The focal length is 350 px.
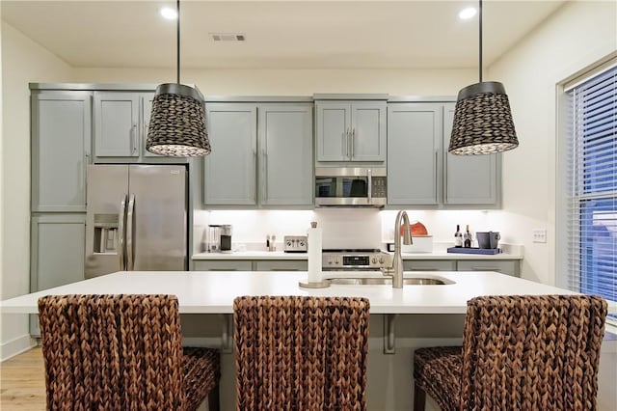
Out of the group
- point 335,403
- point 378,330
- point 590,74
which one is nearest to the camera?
point 335,403

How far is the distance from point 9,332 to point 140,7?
3034 millimetres

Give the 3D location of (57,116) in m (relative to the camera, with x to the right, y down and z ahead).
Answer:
(-2.42, -0.86, 3.41)

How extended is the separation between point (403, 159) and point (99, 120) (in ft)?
9.96

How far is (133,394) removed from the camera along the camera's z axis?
3.98 feet

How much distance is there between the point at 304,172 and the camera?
368 cm

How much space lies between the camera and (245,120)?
144 inches

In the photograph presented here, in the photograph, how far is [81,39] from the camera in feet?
11.1

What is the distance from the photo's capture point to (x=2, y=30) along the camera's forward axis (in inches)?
122

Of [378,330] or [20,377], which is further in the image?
[20,377]

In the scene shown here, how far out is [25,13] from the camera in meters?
2.97

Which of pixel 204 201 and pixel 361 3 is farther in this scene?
pixel 204 201

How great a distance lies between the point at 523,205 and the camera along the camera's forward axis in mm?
3305

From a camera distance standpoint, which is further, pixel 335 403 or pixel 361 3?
pixel 361 3

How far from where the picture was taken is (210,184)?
11.9 feet

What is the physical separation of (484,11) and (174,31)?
8.81 ft

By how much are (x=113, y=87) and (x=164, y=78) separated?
72 centimetres

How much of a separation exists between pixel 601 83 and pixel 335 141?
7.04 feet

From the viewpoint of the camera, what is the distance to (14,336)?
10.5ft

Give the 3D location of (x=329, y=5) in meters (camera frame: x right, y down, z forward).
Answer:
(0.17, -1.60, 2.83)

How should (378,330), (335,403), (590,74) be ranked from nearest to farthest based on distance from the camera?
(335,403) < (378,330) < (590,74)

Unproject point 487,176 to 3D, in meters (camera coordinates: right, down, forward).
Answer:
(1.85, -0.30, 3.67)

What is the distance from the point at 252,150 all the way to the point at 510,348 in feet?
9.73
